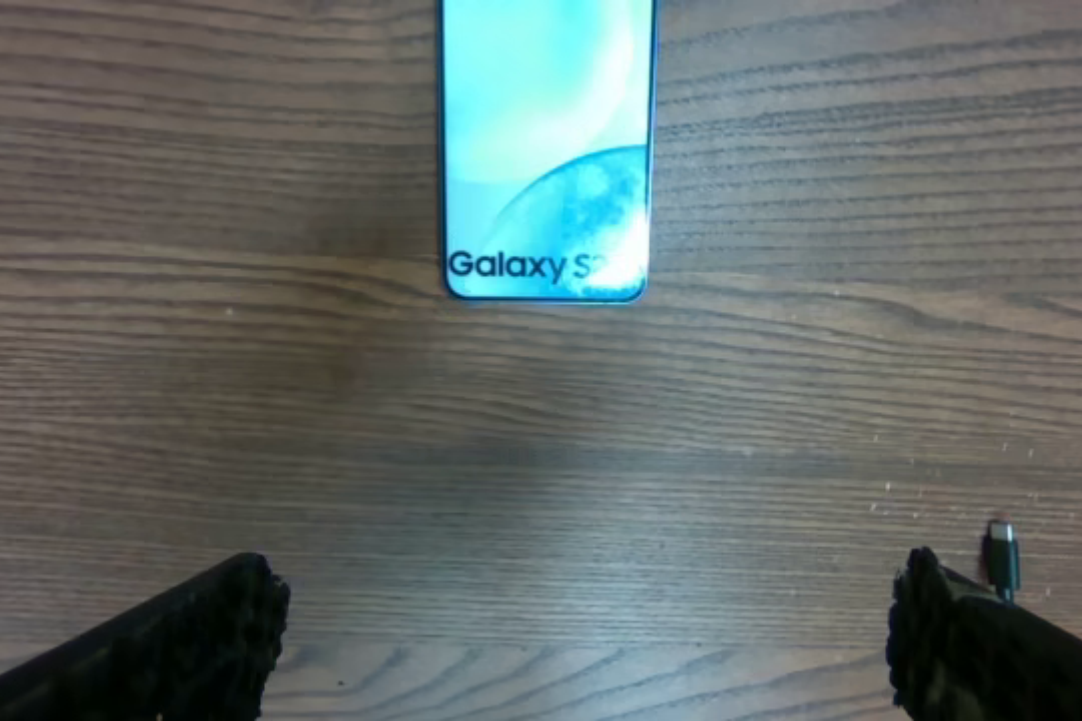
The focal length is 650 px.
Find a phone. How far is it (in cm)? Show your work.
Location: (546, 59)
Edge pixels: (441, 151), (650, 151)
Apparent span = 650 − 441 = 209 px
Real span ≈ 7.3 cm
Depth = focal length × real span / apparent span = 650 × 7.3 / 209 = 22.7 cm
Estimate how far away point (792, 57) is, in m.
0.237
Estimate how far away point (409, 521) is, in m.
0.261
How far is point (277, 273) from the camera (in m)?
0.237
